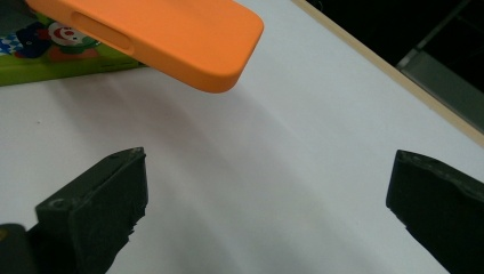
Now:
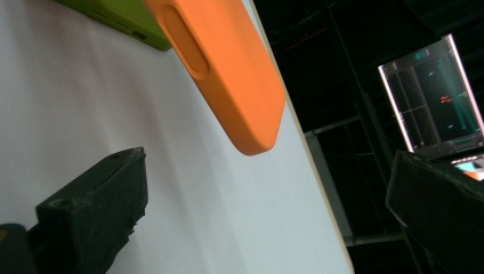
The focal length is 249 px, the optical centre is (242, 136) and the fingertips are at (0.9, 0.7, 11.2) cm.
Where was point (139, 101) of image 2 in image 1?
[168, 110]
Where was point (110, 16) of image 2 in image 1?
[114, 63]
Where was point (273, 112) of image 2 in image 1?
[237, 41]
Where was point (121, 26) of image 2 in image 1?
[127, 65]
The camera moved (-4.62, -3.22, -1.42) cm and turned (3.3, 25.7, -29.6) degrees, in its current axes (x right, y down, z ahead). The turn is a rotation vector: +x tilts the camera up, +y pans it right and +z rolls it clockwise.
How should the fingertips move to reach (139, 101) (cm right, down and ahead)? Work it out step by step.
In image 1: (168, 110)
Lens distortion: small
With the camera's turn undone = (168, 110) rotated by (-3.3, -25.7, 29.6) degrees = (52, 44)
Parallax in x = 52 - 139 = -87 px
Pixels from centre = 52 - 242 = -190 px
Depth = (focal length × move right - pixels from centre × move ahead) / parallax = (249 × (-4.62) - (-190) × (-1.42)) / (-87) = (-1150.38 - 269.8) / (-87) = -1420.18 / (-87) = 16.3 cm
Right of the camera = (x - centre x) × depth / focal length = (139 - 242) × 16.3 / 249 = -6.7 cm
Down from the camera = (y - centre y) × depth / focal length = (101 - 136) × 16.3 / 249 = -2.3 cm
From the fingertips = (right, down, depth) - fingertips = (-6.7, -2.3, 16.3) - (0.9, 0.7, 11.2) = (-7.6, -3.0, 5.1) cm
Is that point where the fingertips would close? no
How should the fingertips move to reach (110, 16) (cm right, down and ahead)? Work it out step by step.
In image 1: (114, 63)
Lens distortion: small
With the camera's turn undone = (114, 63) rotated by (-3.3, -25.7, 29.6) degrees = (11, -53)
Parallax in x = 11 - 110 = -99 px
Pixels from centre = 11 - 242 = -231 px
Depth = (focal length × move right - pixels from centre × move ahead) / parallax = (249 × (-4.62) - (-231) × (-1.42)) / (-99) = (-1150.38 - 328.02) / (-99) = -1478.4 / (-99) = 14.9 cm
Right of the camera ≈ -8.0 cm
Down from the camera ≈ -7.3 cm
From the fingertips = (right, down, depth) - fingertips = (-8.0, -7.3, 14.9) - (0.9, 0.7, 11.2) = (-8.9, -8.0, 3.7) cm
Is that point where the fingertips would close? no
